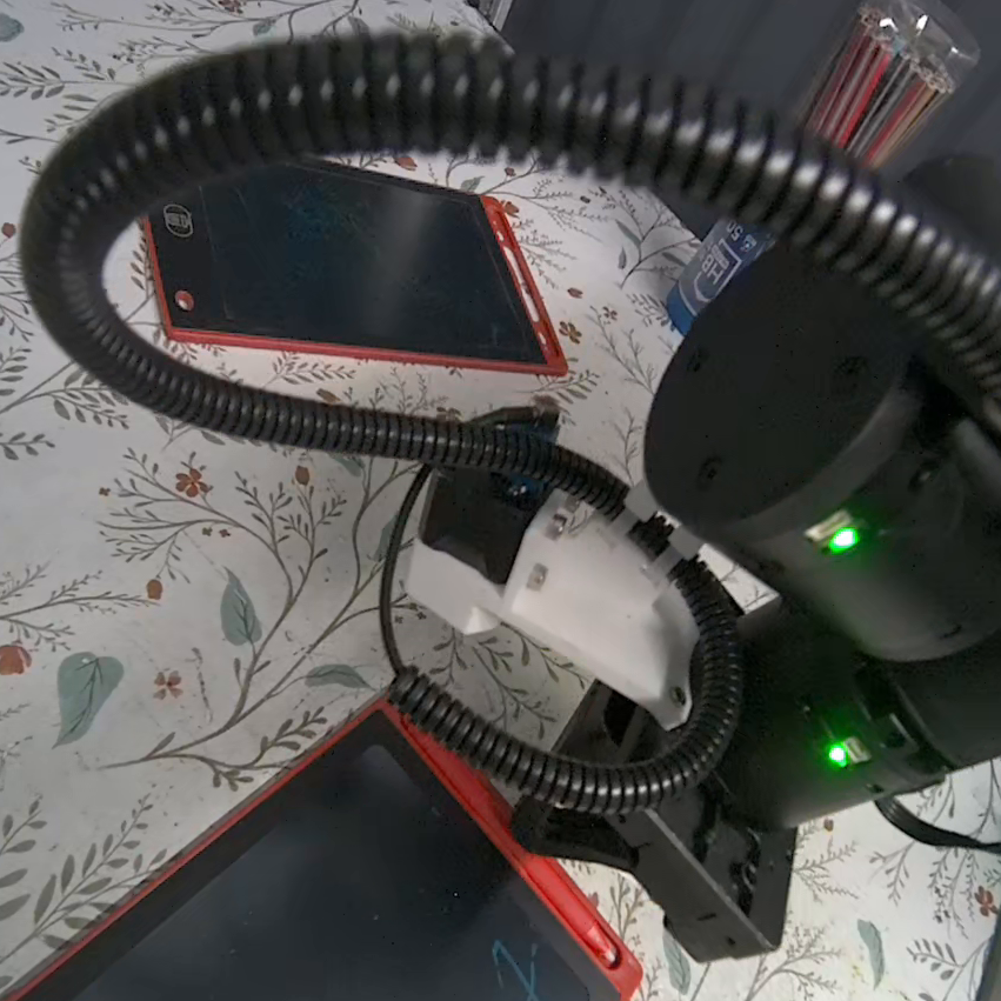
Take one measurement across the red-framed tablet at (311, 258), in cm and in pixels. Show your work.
True size ≈ 22.4 cm
Edge pixels: (144, 244), (533, 277)
Apparent size = √((533 − 144)² + (277 − 244)²) = 390 px
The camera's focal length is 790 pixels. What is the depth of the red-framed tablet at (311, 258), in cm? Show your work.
Distance from the camera = focal length × true size ÷ apparent size = 790 × 22.4 ÷ 390 = 45.4 cm
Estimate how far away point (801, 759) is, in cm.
19.2
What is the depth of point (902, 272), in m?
0.09
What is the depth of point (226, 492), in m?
0.33
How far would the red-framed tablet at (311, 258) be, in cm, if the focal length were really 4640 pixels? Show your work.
Distance from the camera = focal length × true size ÷ apparent size = 4640 × 22.4 ÷ 390 = 266.5 cm
